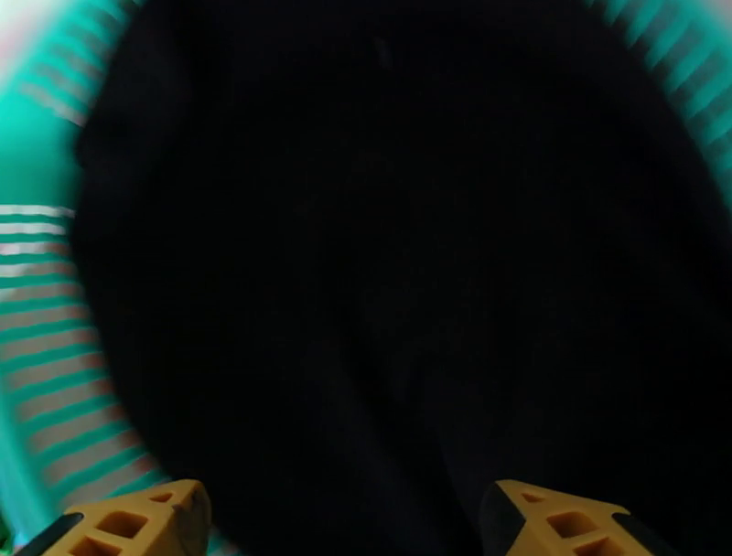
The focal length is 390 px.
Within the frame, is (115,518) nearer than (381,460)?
Yes

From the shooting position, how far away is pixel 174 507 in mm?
69

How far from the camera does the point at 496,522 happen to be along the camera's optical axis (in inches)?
3.18

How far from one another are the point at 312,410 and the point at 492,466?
8.1cm

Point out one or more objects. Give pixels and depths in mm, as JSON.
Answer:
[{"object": "black garment", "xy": [394, 257], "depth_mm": 154}]

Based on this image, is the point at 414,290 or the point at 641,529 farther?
the point at 414,290

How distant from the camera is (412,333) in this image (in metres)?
0.152

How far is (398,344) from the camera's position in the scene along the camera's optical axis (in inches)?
6.01

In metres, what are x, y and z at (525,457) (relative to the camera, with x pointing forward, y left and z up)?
(0.144, -0.072, -0.066)

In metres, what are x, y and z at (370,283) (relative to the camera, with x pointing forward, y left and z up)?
(0.154, -0.005, 0.007)

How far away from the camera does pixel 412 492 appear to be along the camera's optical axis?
5.86 inches

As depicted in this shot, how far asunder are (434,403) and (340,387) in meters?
0.038

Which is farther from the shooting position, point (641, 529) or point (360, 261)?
point (360, 261)

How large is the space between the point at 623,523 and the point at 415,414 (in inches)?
3.97

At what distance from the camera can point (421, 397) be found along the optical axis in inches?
5.96

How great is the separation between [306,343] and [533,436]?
0.105 m

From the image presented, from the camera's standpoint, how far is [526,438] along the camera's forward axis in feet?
0.473

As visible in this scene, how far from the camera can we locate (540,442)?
0.469 ft
